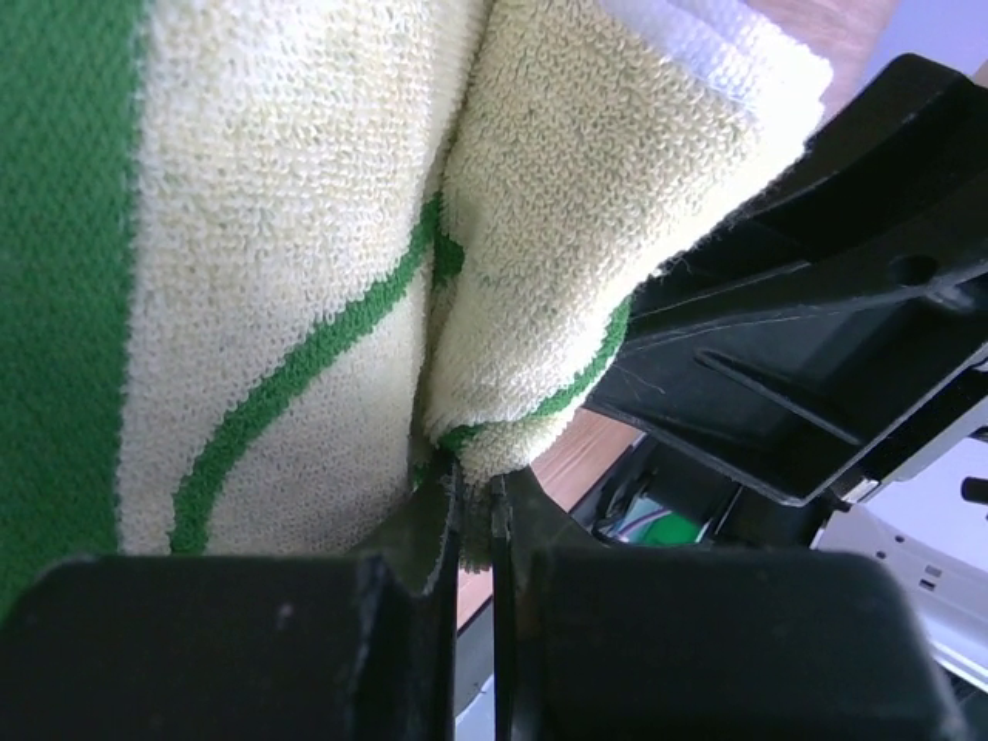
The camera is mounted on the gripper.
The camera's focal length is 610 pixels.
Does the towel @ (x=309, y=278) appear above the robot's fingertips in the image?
Yes.

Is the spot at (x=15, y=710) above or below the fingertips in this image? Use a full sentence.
The spot at (x=15, y=710) appears below the fingertips in the image.

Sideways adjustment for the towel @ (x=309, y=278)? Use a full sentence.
The horizontal offset in the image from the tool tip to the towel @ (x=309, y=278) is 24 millimetres left.

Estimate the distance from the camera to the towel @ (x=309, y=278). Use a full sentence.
The distance from the camera to the towel @ (x=309, y=278) is 90 millimetres.

